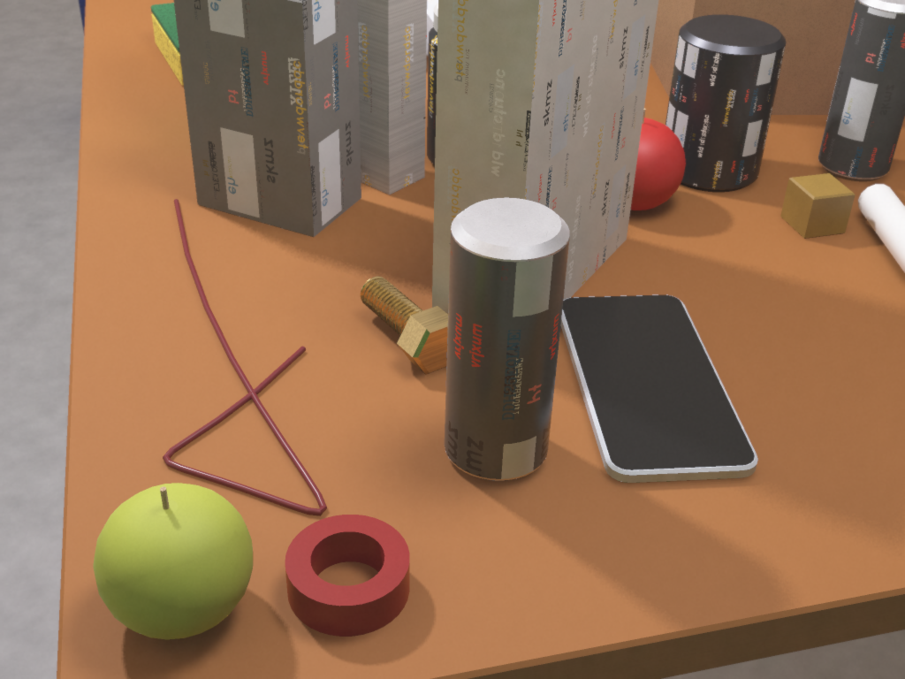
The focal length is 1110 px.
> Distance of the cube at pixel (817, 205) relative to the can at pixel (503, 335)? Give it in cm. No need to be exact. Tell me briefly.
roughly 35 cm
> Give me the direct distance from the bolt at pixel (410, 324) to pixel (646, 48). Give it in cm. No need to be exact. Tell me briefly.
Best guess: 22 cm.
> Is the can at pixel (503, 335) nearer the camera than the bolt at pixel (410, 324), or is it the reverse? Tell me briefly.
Looks like the can.
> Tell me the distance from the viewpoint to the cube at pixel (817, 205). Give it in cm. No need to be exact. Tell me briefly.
Roughly 74 cm.
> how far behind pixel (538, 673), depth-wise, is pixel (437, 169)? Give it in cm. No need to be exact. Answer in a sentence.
Pixel (437, 169) is 13 cm farther back.
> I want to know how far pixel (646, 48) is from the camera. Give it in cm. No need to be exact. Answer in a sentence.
It's roughly 67 cm from the lens.
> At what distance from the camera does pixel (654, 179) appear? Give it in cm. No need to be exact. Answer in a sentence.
That's 75 cm.
